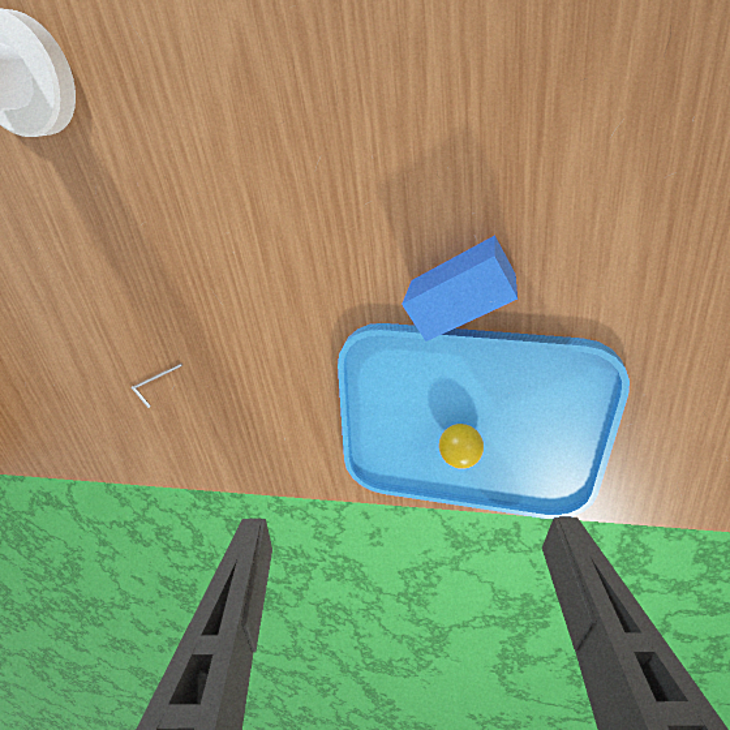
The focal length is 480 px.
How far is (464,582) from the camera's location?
1794mm

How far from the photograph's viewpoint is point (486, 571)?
5.697 feet

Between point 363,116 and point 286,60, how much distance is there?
0.068 meters

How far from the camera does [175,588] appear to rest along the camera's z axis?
2.304 meters

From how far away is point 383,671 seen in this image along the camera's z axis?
2.254 m

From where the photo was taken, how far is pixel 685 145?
0.324 m

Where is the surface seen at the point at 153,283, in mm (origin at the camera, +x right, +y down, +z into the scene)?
(-212, -81, 482)

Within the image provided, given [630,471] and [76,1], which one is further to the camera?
[630,471]

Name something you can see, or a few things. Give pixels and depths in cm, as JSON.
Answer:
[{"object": "tray", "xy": [492, 390], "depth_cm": 45.1}, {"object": "hex key", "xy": [150, 379], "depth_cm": 54.6}, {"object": "ball", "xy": [460, 446], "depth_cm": 44.5}, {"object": "block", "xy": [460, 290], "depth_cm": 35.8}]

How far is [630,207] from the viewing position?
35.0 cm

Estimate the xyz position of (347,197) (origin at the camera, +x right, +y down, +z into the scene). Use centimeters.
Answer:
(-1.4, -13.7, 39.4)

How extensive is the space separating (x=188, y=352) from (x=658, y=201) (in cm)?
44.8

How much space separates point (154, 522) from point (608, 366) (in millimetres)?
2096

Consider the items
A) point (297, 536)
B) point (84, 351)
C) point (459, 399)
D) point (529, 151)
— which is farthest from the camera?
point (297, 536)

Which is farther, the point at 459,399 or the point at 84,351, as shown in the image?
the point at 84,351

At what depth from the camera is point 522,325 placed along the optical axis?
41.5cm

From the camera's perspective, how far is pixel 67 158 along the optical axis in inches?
17.07

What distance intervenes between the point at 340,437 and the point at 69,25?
0.428 metres
